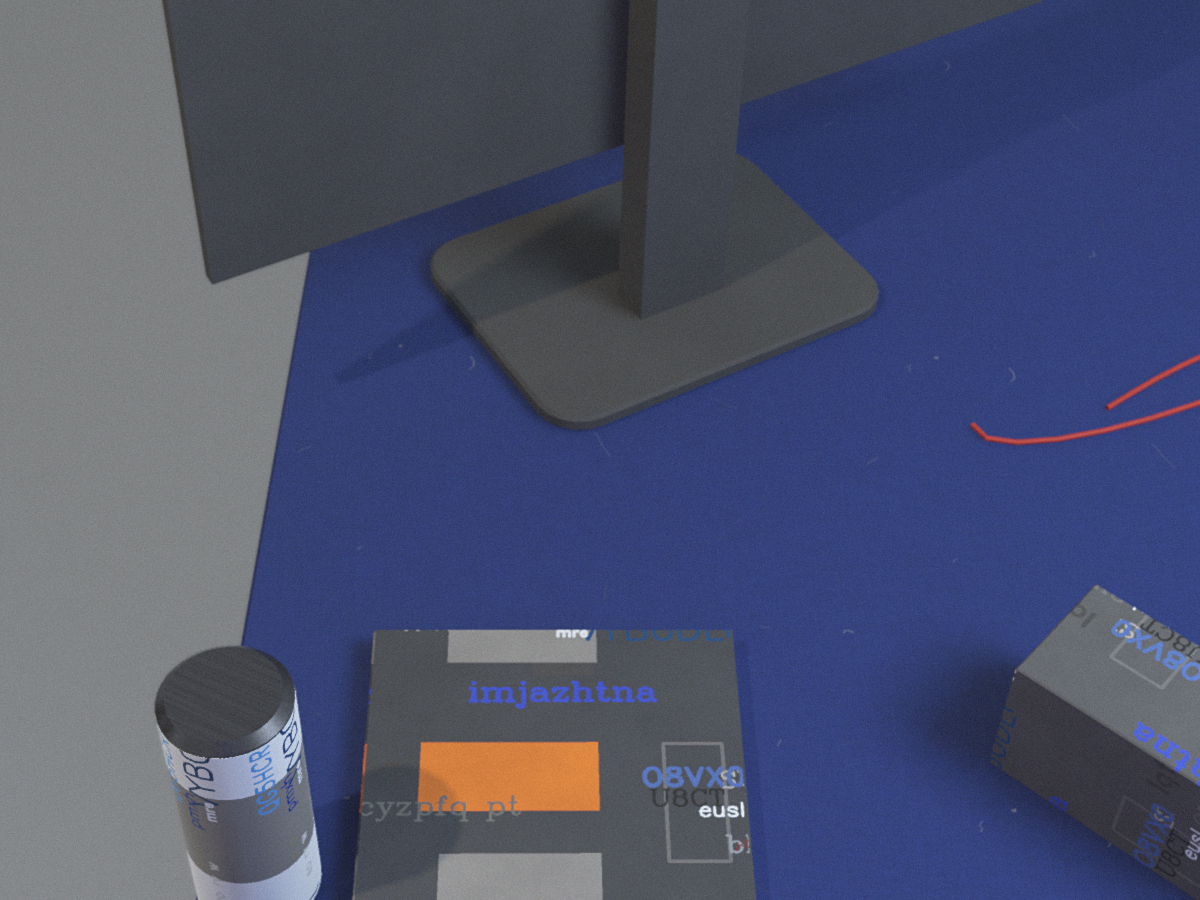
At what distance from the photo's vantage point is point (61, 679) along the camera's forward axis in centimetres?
202.6

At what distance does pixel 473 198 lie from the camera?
1158 millimetres

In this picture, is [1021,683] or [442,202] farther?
[442,202]

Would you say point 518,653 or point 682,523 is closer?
point 518,653

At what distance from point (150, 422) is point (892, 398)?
1.434 metres

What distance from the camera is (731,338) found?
3.479ft

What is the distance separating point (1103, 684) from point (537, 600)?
27.4 cm

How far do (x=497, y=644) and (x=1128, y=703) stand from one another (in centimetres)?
28.7

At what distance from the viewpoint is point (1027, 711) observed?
0.838m

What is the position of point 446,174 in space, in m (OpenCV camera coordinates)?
(-0.077, -0.138, 0.960)

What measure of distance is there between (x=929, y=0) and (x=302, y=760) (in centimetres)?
57.0

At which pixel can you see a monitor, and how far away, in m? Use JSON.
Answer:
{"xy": [519, 103], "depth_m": 0.955}

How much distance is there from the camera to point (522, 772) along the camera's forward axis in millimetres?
851

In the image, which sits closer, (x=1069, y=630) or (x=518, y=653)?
(x=1069, y=630)

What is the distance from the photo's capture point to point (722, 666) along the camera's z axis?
896mm

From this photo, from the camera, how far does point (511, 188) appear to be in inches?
45.90

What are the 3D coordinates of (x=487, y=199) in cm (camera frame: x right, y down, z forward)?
(-6.8, -15.1, 115.8)

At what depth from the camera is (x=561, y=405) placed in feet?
3.347
